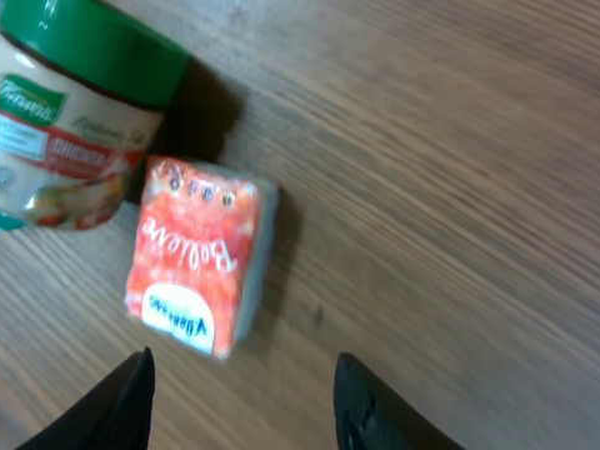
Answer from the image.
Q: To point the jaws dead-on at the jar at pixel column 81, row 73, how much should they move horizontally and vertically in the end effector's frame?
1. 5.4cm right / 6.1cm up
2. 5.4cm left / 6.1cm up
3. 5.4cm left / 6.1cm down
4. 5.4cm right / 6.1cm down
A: 2
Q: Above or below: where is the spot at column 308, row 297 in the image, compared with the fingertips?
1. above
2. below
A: 1
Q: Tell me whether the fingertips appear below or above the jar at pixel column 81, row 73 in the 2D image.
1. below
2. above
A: 1
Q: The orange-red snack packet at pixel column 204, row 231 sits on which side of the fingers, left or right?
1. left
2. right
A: 1
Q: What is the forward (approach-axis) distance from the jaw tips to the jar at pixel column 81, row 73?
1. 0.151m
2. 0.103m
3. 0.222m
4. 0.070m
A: 4
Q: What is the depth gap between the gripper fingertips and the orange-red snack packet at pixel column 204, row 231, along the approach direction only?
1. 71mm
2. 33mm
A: 1
